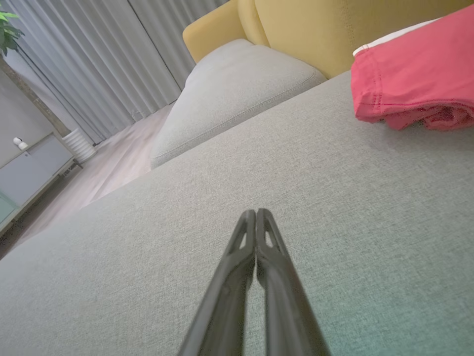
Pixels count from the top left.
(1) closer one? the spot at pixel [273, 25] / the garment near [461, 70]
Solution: garment near [461, 70]
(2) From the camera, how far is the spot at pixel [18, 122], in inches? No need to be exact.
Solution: 114
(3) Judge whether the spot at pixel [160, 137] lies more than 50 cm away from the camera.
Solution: Yes
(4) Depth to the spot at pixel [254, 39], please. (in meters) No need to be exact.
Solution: 1.75
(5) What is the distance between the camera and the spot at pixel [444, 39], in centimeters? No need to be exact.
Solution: 19
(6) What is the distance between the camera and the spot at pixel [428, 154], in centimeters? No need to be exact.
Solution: 19
